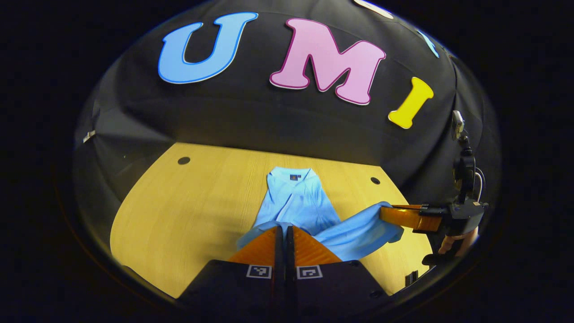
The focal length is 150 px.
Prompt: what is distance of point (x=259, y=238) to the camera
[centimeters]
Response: The camera is separated from point (x=259, y=238) by 10.6 cm.

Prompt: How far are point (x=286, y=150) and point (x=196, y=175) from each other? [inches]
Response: The vector from point (x=286, y=150) to point (x=196, y=175) has a length of 14.5 in.

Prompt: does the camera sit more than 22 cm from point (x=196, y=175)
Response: yep

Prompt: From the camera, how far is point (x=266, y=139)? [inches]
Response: Point (x=266, y=139) lies at roughly 21.5 in from the camera.

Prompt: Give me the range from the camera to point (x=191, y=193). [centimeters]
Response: The camera sees point (x=191, y=193) at a depth of 34.7 cm.

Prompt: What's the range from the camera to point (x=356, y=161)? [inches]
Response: From where the picture was taken, point (x=356, y=161) is about 26.1 in away.

